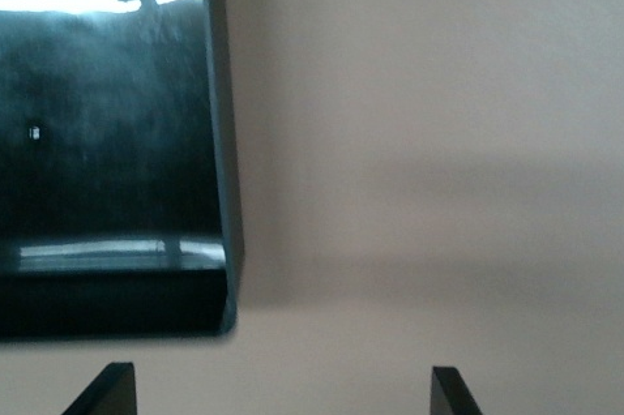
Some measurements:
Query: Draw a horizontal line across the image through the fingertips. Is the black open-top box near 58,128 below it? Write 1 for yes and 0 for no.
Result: 0
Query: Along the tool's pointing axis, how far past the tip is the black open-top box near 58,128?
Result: About 23.3 centimetres
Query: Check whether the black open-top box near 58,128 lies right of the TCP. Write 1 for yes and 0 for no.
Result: 0
